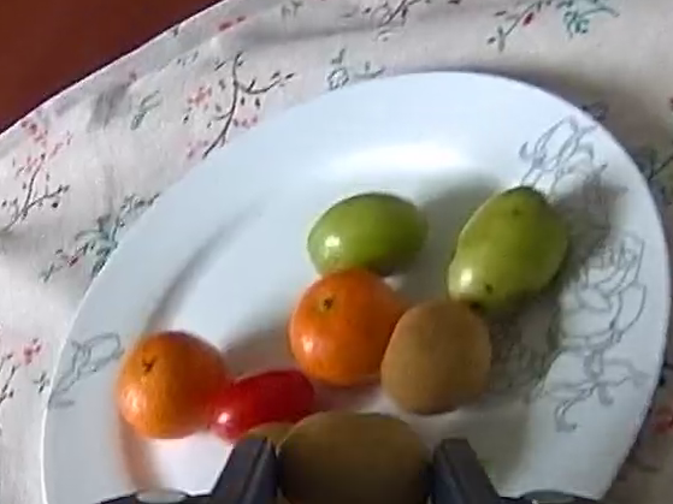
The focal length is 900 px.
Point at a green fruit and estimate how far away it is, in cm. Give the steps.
Pixel: (377, 233)
Edge pixels: (310, 232), (425, 234)
Apparent size = √((425 − 310)² + (234 − 232)²) = 115 px
Real size ≈ 3.4 cm
Distance = focal length × real size / apparent size = 900 × 3.4 / 115 = 26.6 cm
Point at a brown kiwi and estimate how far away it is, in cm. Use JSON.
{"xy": [350, 467], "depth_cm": 13.4}
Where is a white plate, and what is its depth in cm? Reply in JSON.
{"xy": [217, 266], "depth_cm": 30.9}
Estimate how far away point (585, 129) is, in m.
0.256
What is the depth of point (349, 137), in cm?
31.2
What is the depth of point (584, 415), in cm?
20.5
